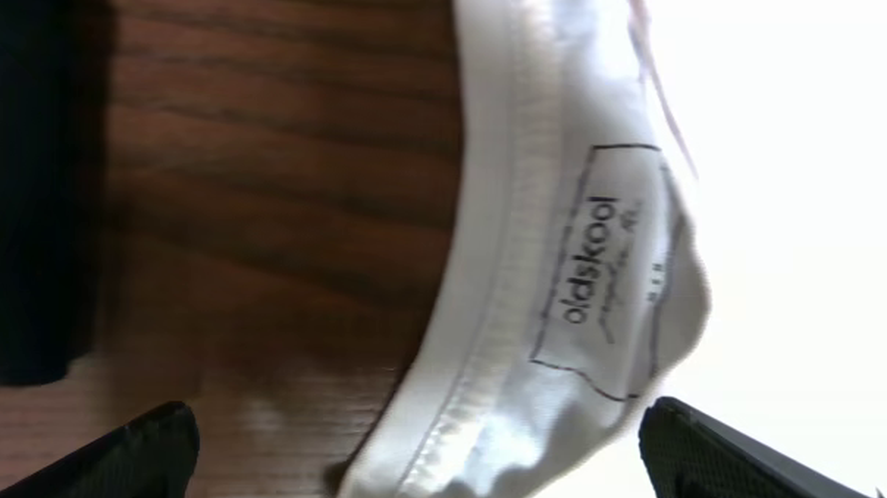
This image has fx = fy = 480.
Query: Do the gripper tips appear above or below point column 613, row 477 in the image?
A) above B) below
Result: A
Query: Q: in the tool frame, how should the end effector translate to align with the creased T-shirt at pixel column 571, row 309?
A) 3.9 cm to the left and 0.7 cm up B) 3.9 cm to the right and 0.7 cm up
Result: B
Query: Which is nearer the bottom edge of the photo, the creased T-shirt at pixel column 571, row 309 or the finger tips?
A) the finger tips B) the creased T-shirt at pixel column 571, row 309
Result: A
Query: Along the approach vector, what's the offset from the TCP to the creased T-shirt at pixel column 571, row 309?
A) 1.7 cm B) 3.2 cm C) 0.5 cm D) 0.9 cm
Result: B
